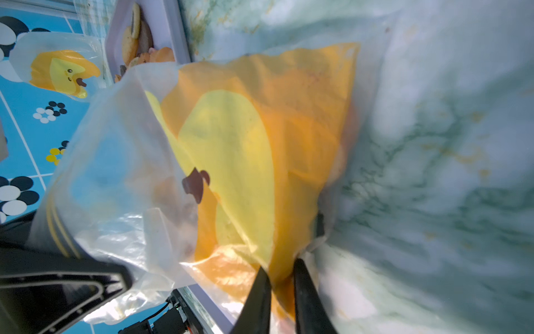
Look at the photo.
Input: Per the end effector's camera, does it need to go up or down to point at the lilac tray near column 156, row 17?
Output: up
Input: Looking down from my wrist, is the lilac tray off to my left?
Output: Yes.
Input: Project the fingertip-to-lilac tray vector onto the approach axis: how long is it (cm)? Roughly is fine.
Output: 14
